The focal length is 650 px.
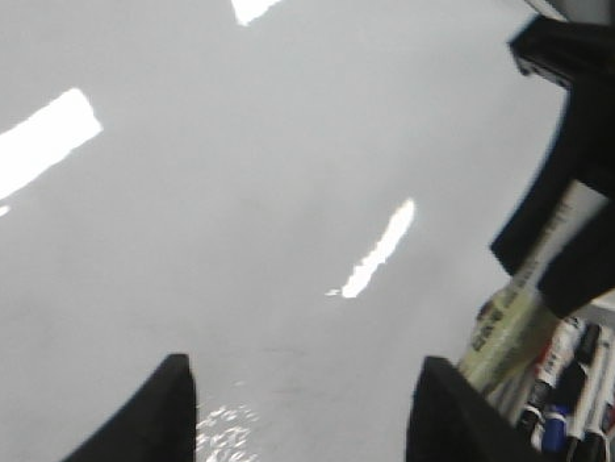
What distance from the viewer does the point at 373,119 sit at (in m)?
0.444

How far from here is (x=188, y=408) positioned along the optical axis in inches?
3.99

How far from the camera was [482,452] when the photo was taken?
0.083 metres

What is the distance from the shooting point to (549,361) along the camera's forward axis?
22.11 inches

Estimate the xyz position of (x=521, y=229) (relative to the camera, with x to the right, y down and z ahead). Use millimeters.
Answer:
(76, -1, 233)

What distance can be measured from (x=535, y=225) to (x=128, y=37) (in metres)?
0.265

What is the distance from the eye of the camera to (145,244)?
0.336m

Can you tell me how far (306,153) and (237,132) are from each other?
0.047 m

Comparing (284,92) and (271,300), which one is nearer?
(271,300)

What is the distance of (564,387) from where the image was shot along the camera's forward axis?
55.1 cm

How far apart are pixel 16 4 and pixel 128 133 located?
0.094 m

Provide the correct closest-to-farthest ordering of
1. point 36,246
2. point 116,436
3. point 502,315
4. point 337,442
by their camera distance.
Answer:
point 116,436 → point 502,315 → point 36,246 → point 337,442

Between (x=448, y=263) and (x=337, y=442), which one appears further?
(x=448, y=263)

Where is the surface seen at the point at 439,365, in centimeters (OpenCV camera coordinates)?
(2.3, 2.3, 11.2)

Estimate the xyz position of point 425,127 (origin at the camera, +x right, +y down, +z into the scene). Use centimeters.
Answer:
(8.4, -7.4, 46.3)

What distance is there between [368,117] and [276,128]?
2.91 inches

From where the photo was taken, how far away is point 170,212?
1.144 feet

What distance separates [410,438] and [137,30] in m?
0.339

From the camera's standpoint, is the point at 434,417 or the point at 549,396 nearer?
the point at 434,417

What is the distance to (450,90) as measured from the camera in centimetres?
49.0

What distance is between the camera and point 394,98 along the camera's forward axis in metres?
0.461

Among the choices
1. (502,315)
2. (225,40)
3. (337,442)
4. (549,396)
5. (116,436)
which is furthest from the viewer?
(549,396)

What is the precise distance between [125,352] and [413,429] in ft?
0.752
